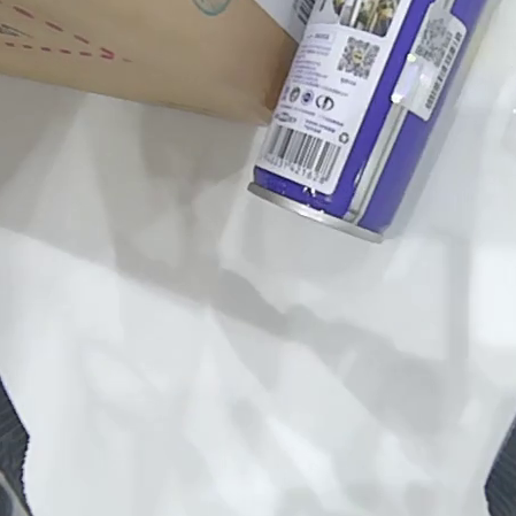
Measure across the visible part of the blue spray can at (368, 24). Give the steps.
Physical span ≈ 4.5 cm
Endpoints: (315, 4), (465, 63)
Span in pixels = √((465 - 315)² + (63 - 4)²) = 161 px
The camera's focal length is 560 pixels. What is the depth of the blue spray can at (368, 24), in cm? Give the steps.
Depth = focal length · physical span / span in pixels = 560 · 4.5 / 161 = 15.7 cm
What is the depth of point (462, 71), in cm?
17.3
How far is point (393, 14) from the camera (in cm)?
14.1
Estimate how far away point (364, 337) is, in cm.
19.2
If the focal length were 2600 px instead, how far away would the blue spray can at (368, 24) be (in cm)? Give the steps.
Depth = focal length · physical span / span in pixels = 2600 · 4.5 / 161 = 72.7 cm
